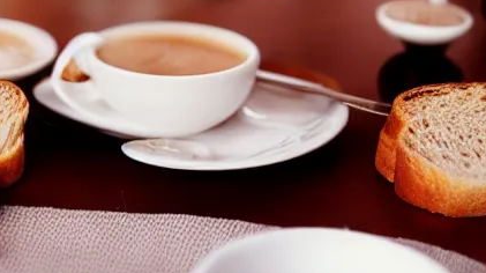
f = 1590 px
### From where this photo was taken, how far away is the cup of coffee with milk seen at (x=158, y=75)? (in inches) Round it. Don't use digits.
twenty-eight inches

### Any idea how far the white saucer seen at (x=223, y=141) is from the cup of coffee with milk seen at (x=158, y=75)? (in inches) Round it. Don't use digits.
two inches

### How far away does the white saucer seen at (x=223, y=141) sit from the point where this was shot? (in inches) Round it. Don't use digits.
twenty-nine inches

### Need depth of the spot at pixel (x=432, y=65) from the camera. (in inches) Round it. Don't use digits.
thirty-three inches

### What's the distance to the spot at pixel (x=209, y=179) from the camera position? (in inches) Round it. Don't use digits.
twenty-eight inches

